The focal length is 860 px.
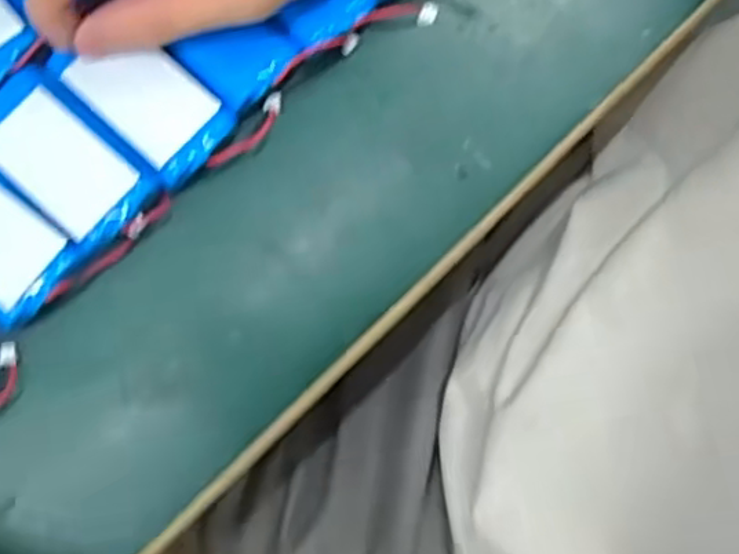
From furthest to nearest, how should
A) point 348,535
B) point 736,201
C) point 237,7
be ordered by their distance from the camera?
point 348,535 > point 736,201 > point 237,7

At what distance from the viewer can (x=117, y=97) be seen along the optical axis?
29.8 centimetres

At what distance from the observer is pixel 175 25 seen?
291 mm

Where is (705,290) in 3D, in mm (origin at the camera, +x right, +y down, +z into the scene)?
(131, 4, 352)

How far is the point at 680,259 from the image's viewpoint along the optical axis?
0.364m

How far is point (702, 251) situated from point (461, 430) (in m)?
0.154

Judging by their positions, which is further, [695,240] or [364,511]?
[364,511]

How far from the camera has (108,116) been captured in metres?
0.297

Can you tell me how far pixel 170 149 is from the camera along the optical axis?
0.976 ft

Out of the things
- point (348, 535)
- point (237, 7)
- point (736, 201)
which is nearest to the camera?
point (237, 7)

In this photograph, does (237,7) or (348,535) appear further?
(348,535)

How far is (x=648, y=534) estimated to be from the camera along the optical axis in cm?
35.7

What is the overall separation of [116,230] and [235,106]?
63mm

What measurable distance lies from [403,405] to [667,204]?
0.180 meters

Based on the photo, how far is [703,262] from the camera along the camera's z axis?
1.162 feet

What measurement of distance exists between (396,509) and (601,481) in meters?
0.131

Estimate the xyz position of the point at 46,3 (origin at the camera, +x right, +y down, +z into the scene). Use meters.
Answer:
(-0.109, -0.092, 0.274)

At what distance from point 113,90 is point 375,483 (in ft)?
0.886

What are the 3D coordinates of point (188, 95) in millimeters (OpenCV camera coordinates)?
(-66, -65, 300)

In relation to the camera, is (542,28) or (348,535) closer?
(542,28)

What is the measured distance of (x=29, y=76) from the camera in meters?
0.296

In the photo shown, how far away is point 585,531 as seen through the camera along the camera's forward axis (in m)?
0.390

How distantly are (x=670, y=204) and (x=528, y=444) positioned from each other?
0.127 meters
